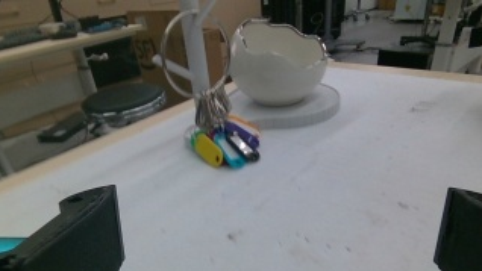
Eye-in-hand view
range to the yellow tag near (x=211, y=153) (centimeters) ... 35.6
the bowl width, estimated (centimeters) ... 11.9
